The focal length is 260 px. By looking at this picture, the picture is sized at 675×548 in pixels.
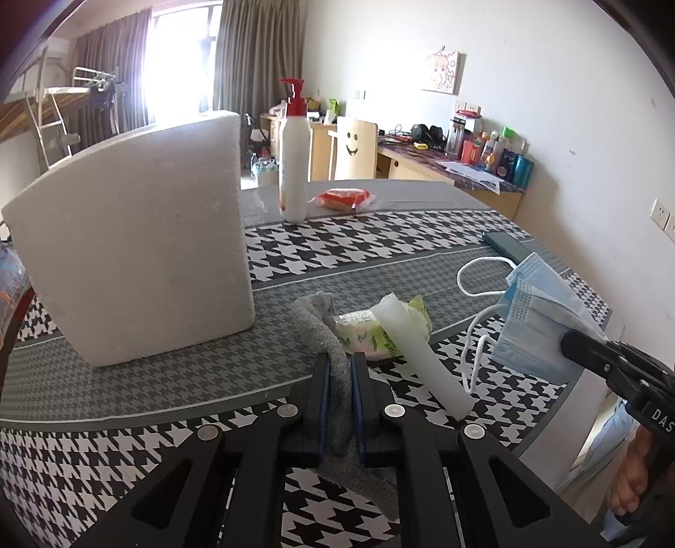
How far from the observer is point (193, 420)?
0.140m

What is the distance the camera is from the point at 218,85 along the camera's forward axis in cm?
224.4

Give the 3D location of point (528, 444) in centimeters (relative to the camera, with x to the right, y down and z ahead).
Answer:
(14.9, 11.9, 13.7)

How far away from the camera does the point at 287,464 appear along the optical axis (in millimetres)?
64

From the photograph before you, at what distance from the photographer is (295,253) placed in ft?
0.960

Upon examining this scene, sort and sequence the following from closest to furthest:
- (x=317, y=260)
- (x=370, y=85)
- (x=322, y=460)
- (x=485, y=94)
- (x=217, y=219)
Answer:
(x=322, y=460)
(x=217, y=219)
(x=317, y=260)
(x=485, y=94)
(x=370, y=85)

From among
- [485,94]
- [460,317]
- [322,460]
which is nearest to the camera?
[322,460]

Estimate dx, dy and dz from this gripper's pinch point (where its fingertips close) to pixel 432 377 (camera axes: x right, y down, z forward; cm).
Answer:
(6.7, 2.5, 4.0)

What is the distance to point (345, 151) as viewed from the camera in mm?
1163

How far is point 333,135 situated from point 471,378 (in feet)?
4.736

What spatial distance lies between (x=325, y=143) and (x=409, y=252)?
5.347ft

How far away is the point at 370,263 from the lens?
291mm

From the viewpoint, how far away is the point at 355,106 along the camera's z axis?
1.875 meters

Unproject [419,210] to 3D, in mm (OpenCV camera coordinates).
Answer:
(144, -150, 435)

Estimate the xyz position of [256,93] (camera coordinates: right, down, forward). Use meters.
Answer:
(-1.102, -2.654, 2.556)

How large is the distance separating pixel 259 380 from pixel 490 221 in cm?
51.6

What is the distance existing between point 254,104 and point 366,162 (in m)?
2.817

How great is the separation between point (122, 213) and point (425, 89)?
1.778 metres

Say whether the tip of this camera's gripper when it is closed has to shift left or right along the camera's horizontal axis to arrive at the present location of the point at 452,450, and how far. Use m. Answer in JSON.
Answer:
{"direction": "right", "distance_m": 0.033}

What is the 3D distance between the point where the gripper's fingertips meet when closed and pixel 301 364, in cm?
6.5

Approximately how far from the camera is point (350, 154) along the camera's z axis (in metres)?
1.121

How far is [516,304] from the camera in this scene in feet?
0.430

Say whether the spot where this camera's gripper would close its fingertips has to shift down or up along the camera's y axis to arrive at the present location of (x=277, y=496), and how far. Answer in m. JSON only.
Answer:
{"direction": "down", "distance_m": 0.016}

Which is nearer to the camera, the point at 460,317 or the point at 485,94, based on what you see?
the point at 460,317

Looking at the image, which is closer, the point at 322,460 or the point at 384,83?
the point at 322,460

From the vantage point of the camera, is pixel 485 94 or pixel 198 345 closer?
pixel 198 345

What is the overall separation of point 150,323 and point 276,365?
0.330ft
